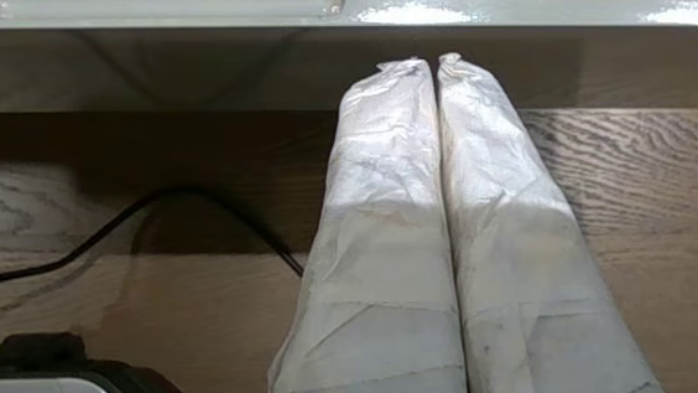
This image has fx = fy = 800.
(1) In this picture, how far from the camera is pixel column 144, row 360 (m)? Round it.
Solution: 0.85 metres
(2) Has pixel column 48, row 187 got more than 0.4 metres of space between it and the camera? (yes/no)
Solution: Yes
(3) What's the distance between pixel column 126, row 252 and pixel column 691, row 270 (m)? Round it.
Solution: 0.59 metres
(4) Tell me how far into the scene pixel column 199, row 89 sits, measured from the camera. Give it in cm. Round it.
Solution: 40 centimetres
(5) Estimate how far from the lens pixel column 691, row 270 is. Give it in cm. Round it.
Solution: 83 centimetres
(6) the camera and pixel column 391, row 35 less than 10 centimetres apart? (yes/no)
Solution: No
